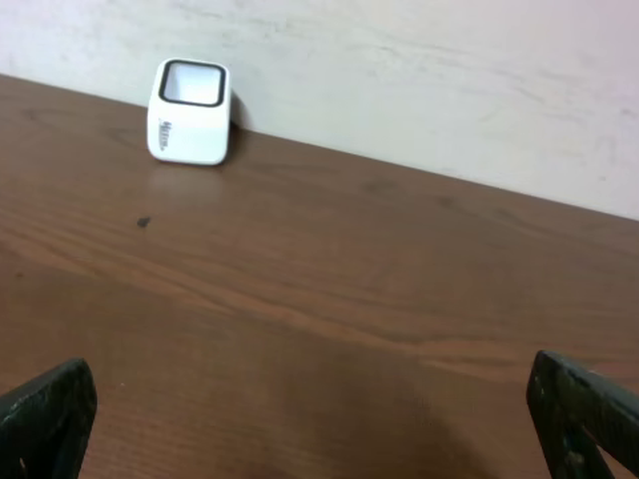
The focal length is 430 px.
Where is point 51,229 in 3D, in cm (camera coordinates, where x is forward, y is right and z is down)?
(35.3, -22.6, -0.8)

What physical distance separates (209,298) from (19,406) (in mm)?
254

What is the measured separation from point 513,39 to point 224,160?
0.356 meters

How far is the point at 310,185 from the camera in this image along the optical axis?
19.52 inches

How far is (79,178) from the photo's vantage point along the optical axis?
42.4 cm

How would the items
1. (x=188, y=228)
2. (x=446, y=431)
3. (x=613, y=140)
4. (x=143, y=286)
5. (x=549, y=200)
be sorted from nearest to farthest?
(x=446, y=431)
(x=143, y=286)
(x=188, y=228)
(x=613, y=140)
(x=549, y=200)

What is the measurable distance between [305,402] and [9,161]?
391mm

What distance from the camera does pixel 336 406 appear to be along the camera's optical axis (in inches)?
10.50

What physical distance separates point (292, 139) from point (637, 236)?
1.481ft

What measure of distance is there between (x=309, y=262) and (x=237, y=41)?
12.89 inches

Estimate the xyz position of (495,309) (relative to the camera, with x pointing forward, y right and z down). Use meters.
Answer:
(0.372, 0.149, 0.059)

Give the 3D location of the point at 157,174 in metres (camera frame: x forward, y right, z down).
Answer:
(0.456, -0.174, -0.069)

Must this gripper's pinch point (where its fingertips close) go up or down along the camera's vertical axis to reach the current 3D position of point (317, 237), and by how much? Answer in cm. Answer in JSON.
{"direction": "up", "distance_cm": 3.6}

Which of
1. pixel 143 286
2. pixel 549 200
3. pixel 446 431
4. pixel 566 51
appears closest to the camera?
pixel 446 431

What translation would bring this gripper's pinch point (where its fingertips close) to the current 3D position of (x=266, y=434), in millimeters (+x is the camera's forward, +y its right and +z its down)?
(149, -26, 76)

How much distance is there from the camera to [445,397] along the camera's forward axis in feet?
0.944

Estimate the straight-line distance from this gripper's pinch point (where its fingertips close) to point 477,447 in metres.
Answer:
0.213

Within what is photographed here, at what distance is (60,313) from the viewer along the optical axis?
28.5 centimetres

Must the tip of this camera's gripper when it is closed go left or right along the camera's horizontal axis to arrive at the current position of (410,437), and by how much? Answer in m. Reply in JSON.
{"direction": "right", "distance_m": 0.058}

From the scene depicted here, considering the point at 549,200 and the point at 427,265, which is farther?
the point at 549,200

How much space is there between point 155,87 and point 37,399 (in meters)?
0.463

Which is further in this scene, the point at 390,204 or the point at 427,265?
the point at 390,204

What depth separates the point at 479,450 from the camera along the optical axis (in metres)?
0.260

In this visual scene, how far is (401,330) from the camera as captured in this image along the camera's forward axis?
0.331m

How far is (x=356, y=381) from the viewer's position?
285mm

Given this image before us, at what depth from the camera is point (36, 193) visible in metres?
0.390

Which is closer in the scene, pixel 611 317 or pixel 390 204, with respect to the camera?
pixel 611 317
